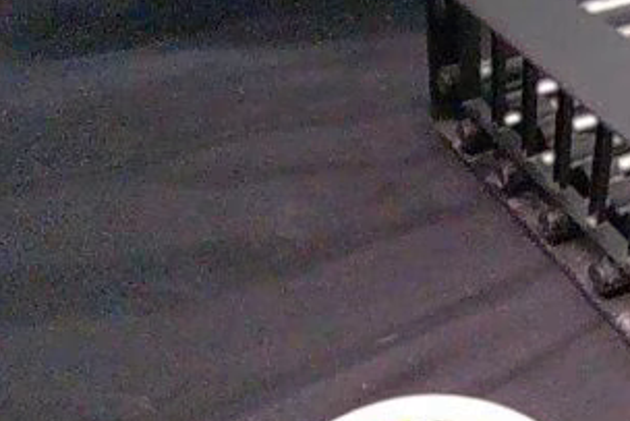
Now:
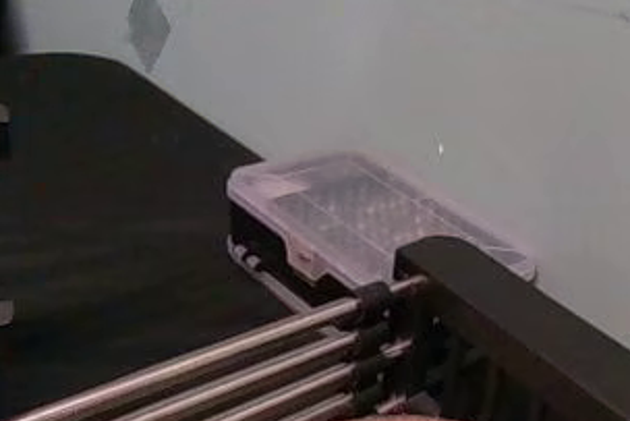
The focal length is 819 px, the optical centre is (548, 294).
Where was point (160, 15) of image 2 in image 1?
out of view
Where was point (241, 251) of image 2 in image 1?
out of view
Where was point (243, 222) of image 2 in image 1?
out of view
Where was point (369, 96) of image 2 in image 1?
out of view
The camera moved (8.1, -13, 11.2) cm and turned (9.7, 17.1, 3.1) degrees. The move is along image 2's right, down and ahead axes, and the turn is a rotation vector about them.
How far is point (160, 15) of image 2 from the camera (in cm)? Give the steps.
Same point in image 1: out of view, so can't triangulate
Depth ≈ 64.2 cm
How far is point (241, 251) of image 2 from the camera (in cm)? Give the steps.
Same point in image 1: out of view, so can't triangulate
Depth ≈ 45.2 cm
